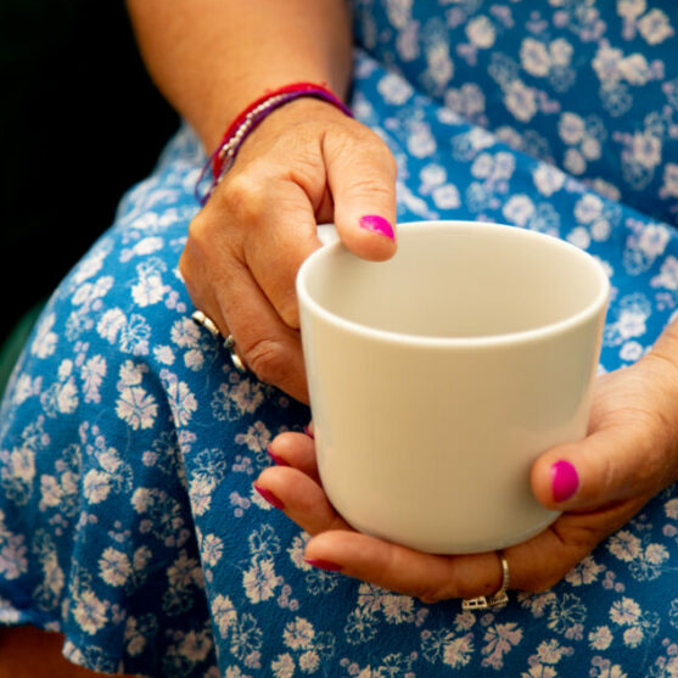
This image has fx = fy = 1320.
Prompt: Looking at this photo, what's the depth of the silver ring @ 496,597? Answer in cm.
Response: 36.4 cm

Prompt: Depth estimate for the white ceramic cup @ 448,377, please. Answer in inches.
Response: 11.8 in

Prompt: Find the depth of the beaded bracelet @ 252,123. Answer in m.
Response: 0.445 m

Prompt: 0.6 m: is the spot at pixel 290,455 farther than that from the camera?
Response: No

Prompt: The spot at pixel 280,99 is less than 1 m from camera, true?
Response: Yes

